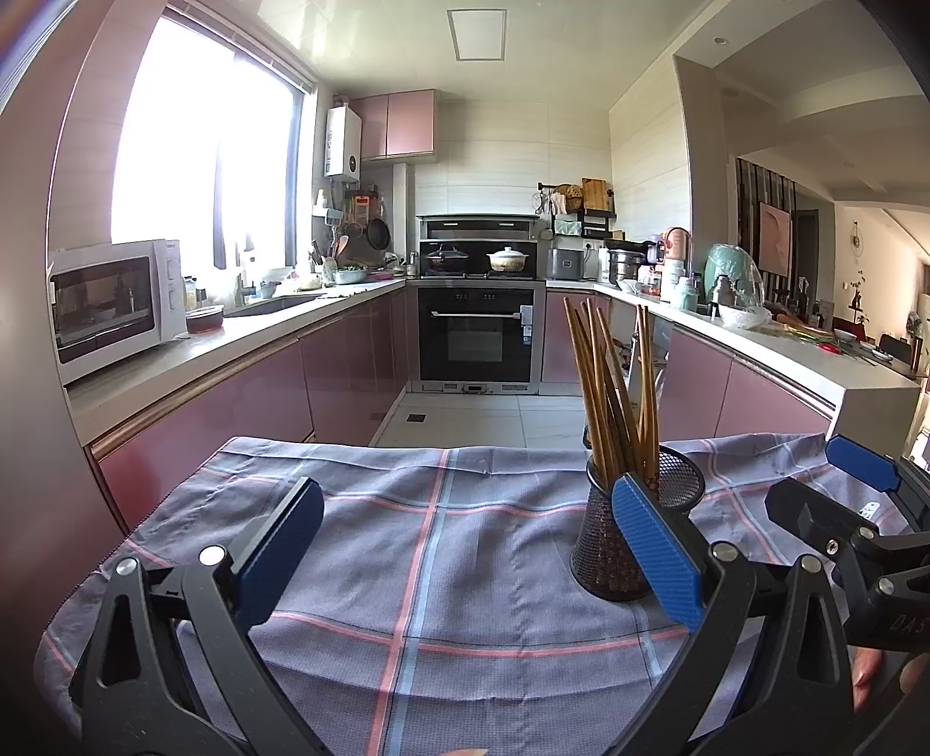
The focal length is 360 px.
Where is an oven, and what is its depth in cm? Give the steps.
Location: (479, 337)
Opposite edges: (418, 334), (541, 338)
Size in pixels = sqrt((541 - 418)**2 + (338 - 334)**2) = 123 px
Actual size ~ 82.2 cm
Distance = focal length * actual size / size in pixels = 360 * 82.2 / 123 = 240.6 cm
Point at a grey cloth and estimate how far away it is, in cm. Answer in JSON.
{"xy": [434, 620], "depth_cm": 20.9}
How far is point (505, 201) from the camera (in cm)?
254.6
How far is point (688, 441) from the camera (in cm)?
40.3
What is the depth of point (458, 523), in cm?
31.0
